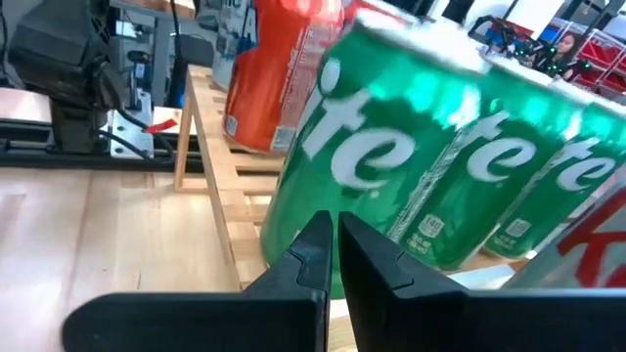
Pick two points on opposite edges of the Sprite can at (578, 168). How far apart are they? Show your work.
Real size ≈ 11.2 cm
Edges: (514, 258), (619, 113)
Apparent size = √((619 − 514)² + (258 − 113)²) = 179 px
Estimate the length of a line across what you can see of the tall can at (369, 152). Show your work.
Real size ≈ 4.7 cm
Edges: (302, 128), (426, 173)
Apparent size = √((426 − 302)² + (173 − 128)²) = 132 px
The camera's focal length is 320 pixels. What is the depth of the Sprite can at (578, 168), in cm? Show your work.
Depth = focal length × real size ÷ apparent size = 320 × 11.2 ÷ 179 = 20.0 cm
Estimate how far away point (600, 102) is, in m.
0.184
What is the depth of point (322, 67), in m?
0.108
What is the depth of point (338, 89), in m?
0.101
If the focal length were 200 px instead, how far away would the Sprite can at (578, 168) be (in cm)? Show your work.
Depth = focal length × real size ÷ apparent size = 200 × 11.2 ÷ 179 = 12.5 cm
